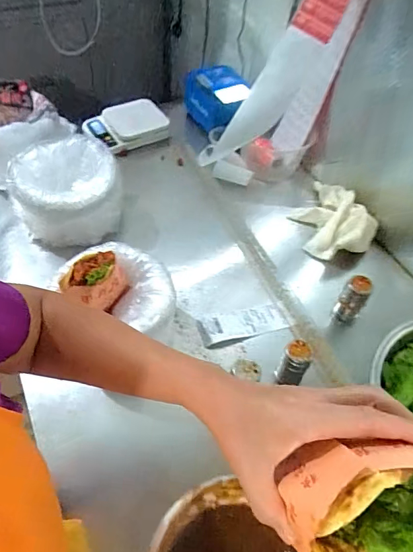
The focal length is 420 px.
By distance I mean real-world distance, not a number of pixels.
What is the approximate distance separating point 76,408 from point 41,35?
100.6 cm

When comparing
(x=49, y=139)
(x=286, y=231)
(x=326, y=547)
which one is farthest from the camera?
(x=286, y=231)

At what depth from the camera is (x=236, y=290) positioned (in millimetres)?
771

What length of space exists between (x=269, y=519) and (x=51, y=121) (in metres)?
0.906

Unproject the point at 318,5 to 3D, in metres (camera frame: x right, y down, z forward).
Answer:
(0.189, -0.458, 0.786)

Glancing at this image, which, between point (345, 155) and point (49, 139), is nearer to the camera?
point (49, 139)

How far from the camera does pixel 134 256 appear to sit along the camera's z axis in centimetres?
66.8

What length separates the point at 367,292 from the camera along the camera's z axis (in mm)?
671

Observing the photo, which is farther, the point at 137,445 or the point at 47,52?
the point at 47,52

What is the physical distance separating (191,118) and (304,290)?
0.506m

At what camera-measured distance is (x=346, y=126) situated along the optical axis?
907 mm

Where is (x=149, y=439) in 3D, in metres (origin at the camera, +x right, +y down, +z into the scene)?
(-0.081, 0.233, 0.573)

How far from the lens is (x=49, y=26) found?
113.2 centimetres

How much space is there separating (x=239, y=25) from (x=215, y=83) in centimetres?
12.7

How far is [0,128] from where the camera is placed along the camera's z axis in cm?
85.8

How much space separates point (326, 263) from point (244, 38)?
58.2 cm

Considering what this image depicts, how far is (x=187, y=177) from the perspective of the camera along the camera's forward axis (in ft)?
3.181

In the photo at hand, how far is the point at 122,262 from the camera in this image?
65.4cm

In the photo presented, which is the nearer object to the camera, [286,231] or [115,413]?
[115,413]

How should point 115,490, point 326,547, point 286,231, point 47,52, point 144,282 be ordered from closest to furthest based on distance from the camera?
point 326,547 < point 115,490 < point 144,282 < point 286,231 < point 47,52

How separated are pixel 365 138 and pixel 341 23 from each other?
0.686ft

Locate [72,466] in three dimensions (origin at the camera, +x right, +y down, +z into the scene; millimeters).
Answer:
(-188, 265, 553)

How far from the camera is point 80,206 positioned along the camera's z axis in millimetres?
758
